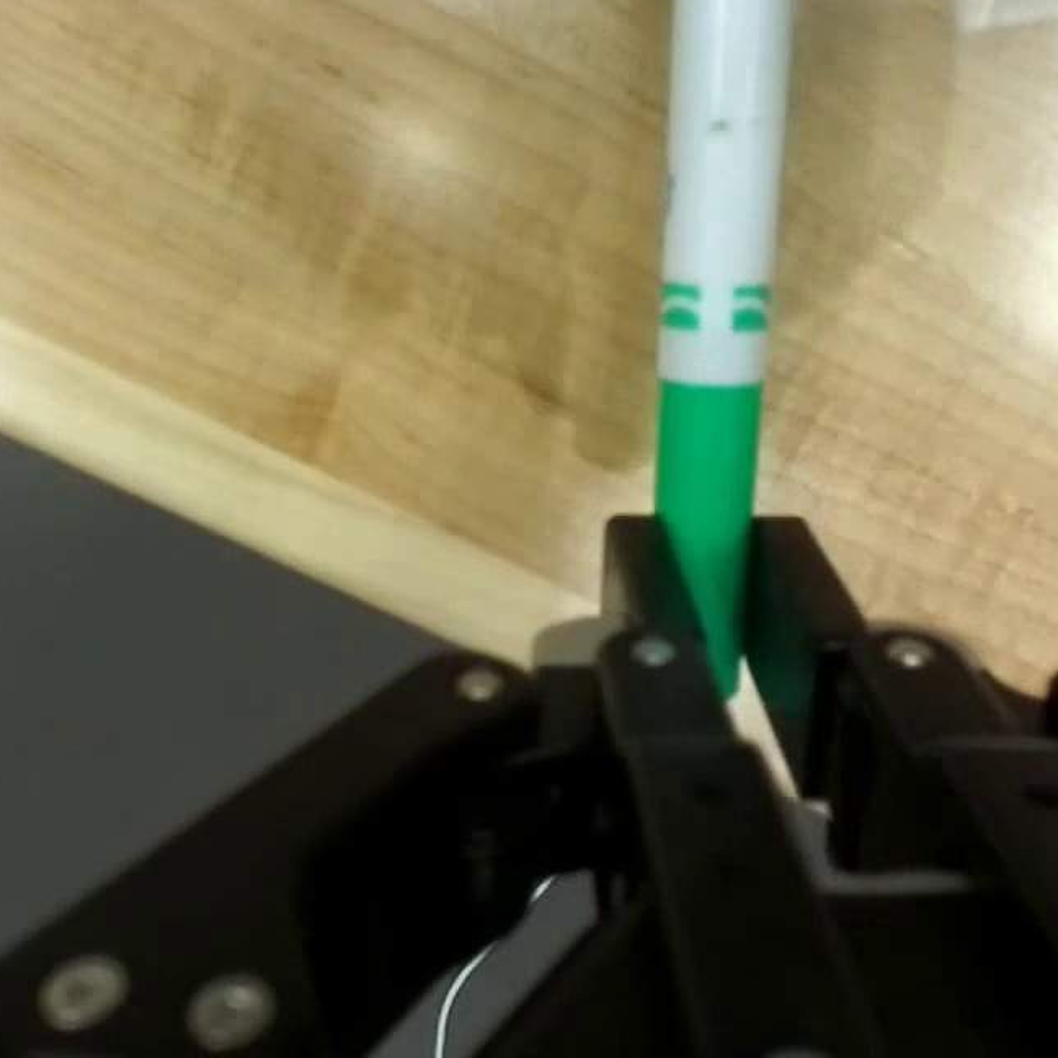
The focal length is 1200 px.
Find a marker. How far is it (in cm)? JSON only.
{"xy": [732, 162], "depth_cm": 14.9}
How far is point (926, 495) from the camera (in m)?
0.214
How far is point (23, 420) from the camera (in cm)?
21.5
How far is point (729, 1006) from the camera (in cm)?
7.2
